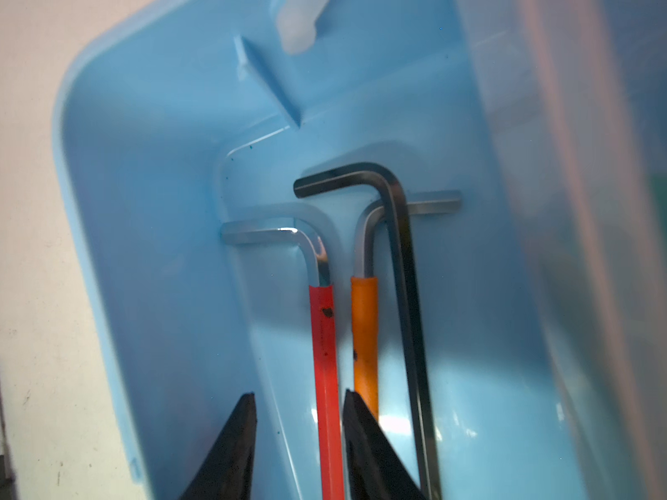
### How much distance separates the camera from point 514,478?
12.6cm

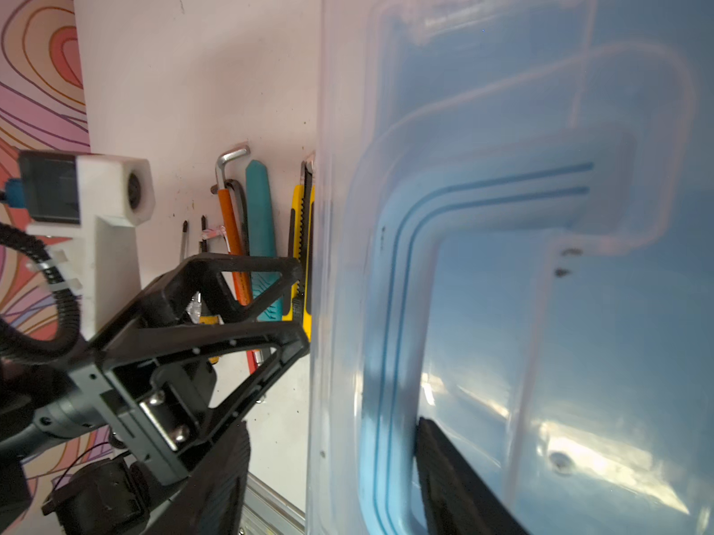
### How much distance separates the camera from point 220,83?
28.9cm

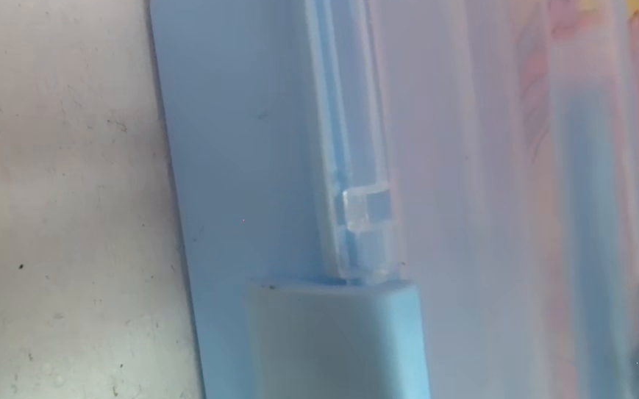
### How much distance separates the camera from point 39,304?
12.7cm

